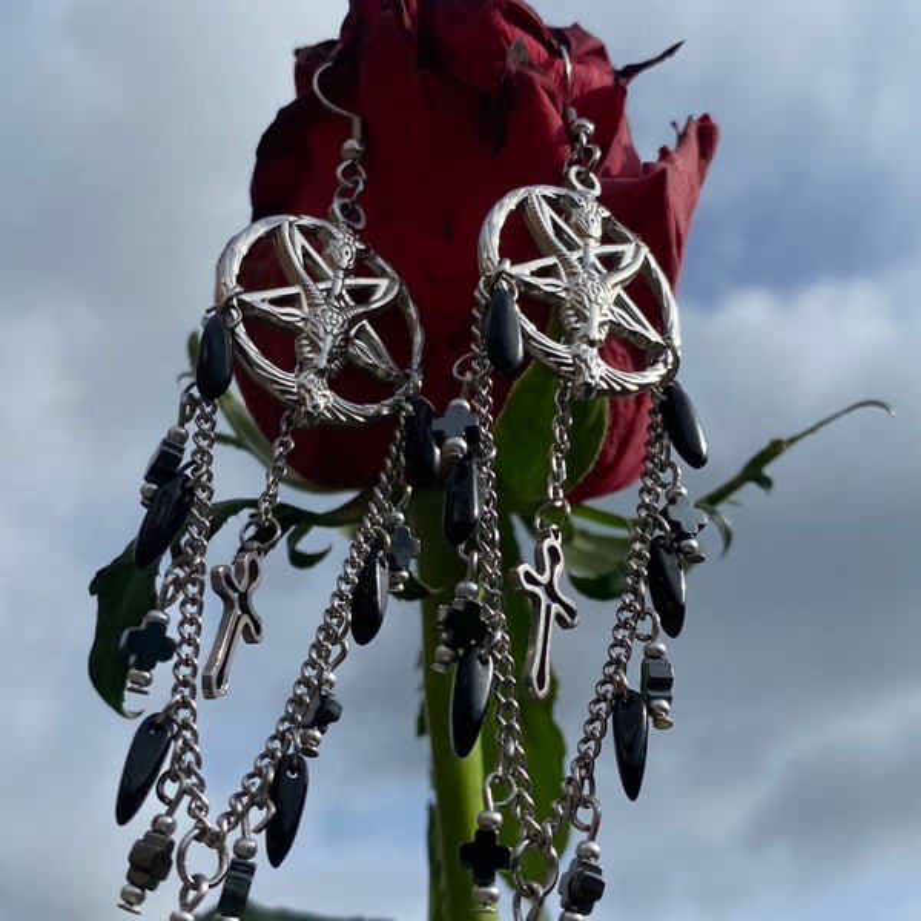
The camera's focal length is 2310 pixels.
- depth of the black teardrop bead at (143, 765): 32.5cm
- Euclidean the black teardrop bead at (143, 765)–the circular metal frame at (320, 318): 7.4cm
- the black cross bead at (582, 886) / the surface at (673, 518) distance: 6.0cm
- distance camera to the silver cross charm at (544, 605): 33.5cm
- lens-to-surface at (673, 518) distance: 35.1cm
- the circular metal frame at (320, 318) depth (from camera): 35.4cm
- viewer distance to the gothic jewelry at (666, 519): 35.2cm
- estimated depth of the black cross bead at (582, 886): 32.4cm
